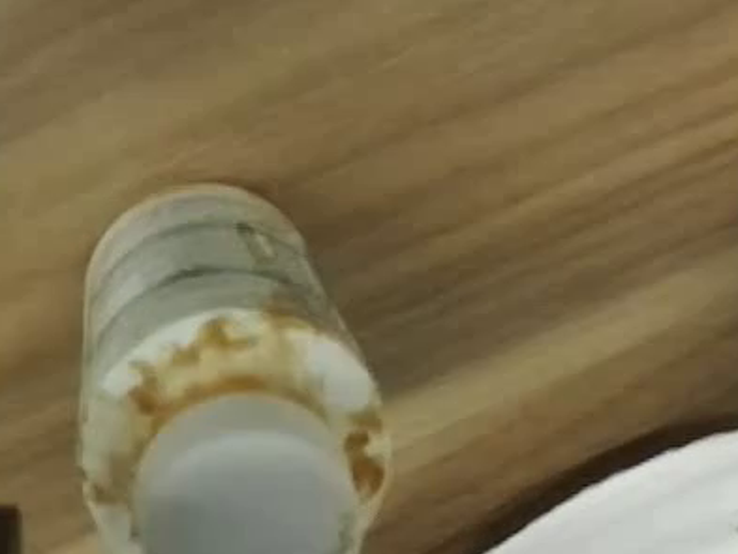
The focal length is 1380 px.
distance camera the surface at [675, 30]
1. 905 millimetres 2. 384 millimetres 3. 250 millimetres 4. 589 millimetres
3. 250 millimetres
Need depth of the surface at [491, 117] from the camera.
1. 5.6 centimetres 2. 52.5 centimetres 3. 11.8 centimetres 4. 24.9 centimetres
4. 24.9 centimetres
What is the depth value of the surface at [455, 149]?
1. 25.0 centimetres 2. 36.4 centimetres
1. 25.0 centimetres
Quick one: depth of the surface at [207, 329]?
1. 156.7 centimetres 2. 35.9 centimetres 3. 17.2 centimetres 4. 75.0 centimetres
3. 17.2 centimetres
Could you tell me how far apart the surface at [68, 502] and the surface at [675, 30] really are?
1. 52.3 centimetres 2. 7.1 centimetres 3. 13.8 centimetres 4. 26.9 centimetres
3. 13.8 centimetres
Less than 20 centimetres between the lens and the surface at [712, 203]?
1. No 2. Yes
1. No
